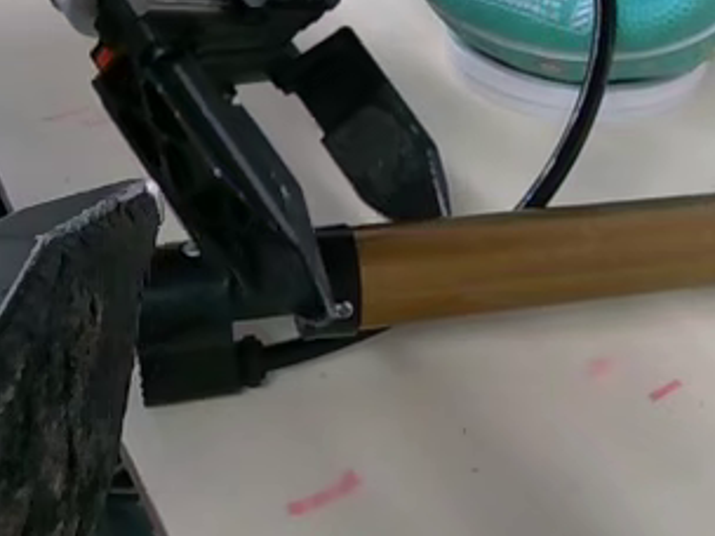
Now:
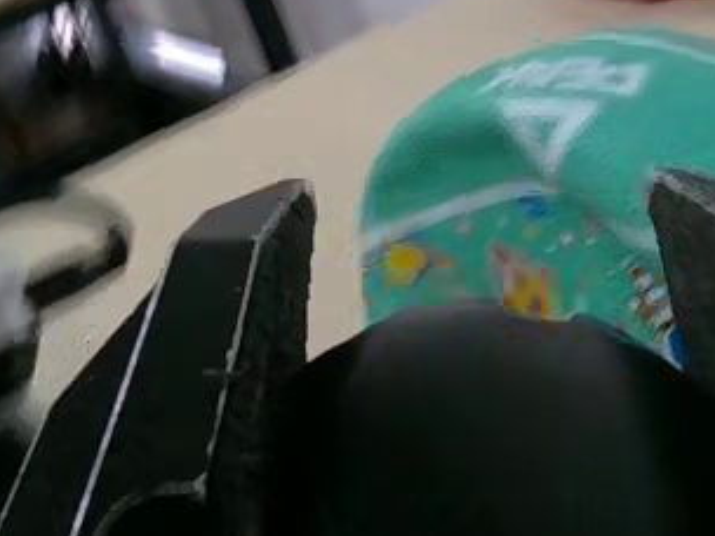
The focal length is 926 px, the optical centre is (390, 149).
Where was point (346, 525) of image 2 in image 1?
on the gripper
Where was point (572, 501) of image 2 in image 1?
on the gripper
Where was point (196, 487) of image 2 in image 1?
on the gripper
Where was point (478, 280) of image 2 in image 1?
out of view
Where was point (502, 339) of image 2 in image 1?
on the gripper
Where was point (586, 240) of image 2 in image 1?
out of view
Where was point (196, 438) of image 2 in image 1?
on the gripper
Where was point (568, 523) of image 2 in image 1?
on the gripper
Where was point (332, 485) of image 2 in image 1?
on the gripper
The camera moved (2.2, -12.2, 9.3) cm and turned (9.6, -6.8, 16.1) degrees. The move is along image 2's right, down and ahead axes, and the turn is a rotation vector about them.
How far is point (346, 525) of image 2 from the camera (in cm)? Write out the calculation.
In image 1: it moves with the camera, so can't triangulate
Depth: about 6.5 cm
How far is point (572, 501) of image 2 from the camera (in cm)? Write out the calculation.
In image 1: it moves with the camera, so can't triangulate
Depth: about 6.3 cm
